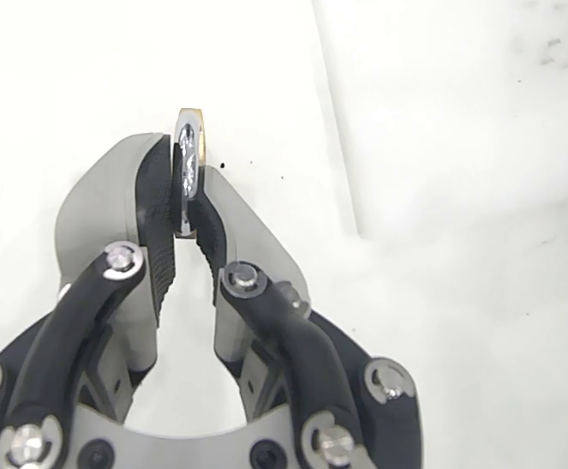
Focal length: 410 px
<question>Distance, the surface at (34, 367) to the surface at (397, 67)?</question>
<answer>about 180 millimetres</answer>
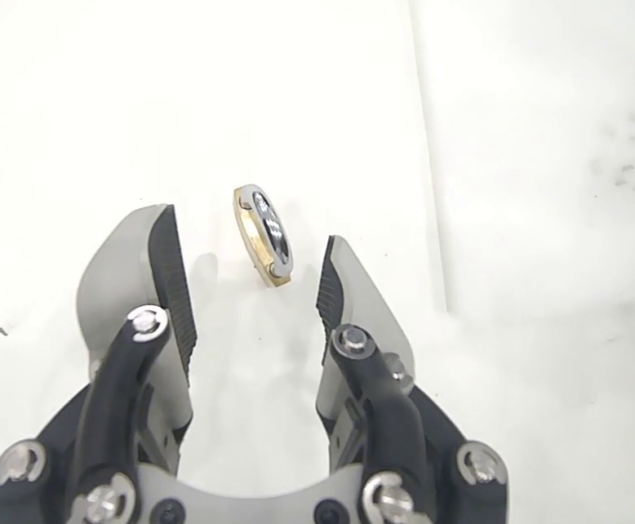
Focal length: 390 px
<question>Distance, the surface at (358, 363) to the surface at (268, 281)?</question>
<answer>about 97 millimetres</answer>
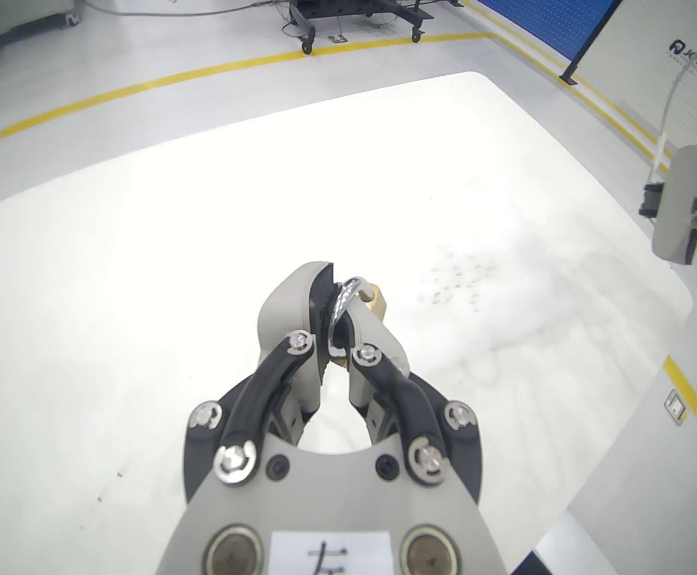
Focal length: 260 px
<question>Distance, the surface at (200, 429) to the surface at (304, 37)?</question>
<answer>about 2383 millimetres</answer>
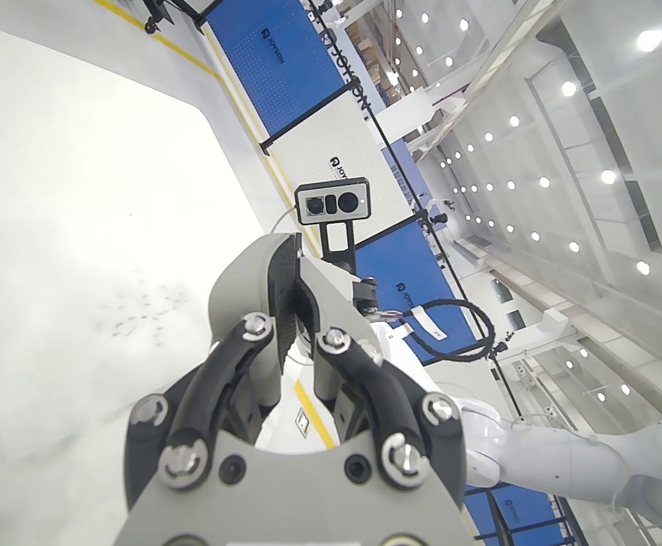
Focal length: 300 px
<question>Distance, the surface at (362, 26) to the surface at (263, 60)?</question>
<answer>about 3943 millimetres</answer>
